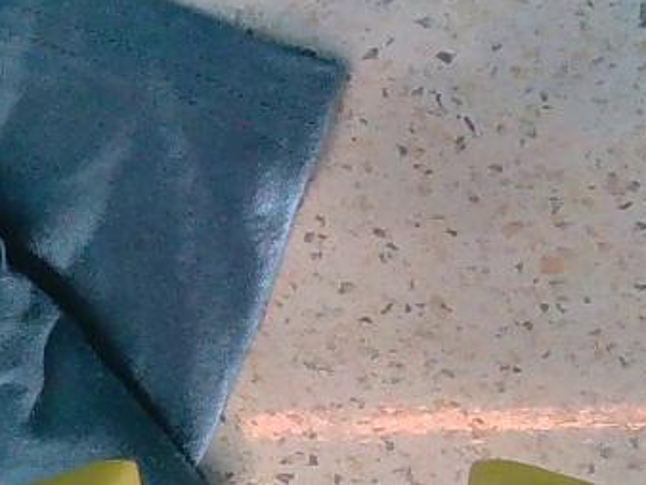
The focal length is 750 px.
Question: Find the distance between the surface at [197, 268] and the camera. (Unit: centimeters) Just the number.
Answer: 16.1

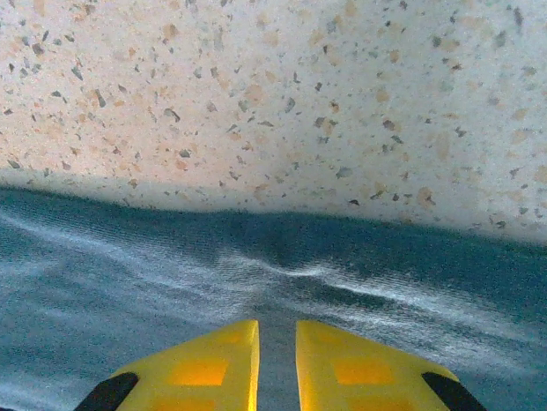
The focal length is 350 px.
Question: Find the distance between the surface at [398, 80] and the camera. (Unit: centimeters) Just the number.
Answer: 7.2

